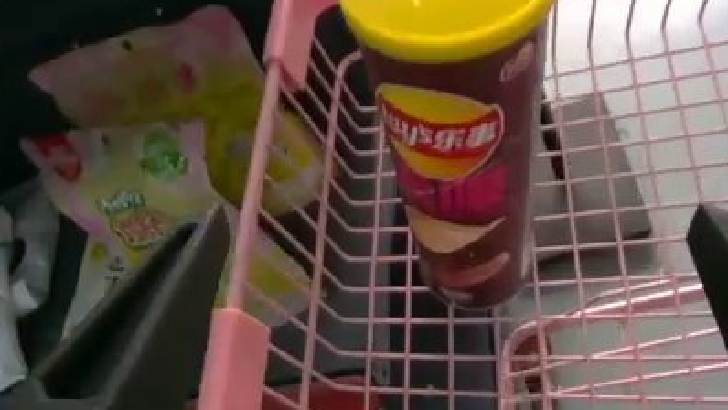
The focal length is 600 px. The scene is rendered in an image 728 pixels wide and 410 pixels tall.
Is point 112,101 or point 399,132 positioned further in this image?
point 112,101

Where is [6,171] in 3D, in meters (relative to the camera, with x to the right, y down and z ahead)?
(-0.386, -0.035, 0.692)

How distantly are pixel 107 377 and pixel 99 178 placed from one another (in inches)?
14.94

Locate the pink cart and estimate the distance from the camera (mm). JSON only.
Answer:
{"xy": [238, 392], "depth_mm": 245}

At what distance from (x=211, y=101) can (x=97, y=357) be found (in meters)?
0.39

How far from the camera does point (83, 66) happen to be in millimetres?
463

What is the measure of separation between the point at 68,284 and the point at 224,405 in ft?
1.57

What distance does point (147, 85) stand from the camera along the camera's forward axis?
1.525 feet

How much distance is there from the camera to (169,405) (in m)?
0.10

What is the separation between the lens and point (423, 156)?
224 mm

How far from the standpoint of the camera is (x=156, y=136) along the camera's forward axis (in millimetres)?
396

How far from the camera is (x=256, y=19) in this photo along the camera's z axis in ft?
1.47

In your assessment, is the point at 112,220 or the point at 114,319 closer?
the point at 114,319

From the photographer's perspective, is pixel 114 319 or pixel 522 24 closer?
pixel 114 319

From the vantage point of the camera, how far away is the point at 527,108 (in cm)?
21.2

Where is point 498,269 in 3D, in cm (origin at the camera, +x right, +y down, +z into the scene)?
(6.8, 3.3, 30.3)

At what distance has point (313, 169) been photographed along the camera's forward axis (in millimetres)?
503
